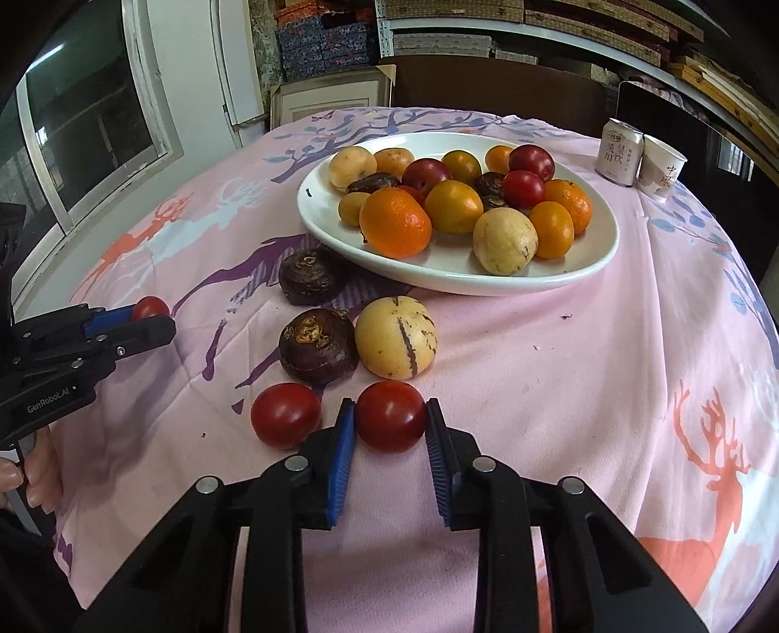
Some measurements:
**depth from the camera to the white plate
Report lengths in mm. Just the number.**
185

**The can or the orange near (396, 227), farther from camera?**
can

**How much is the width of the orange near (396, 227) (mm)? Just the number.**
38

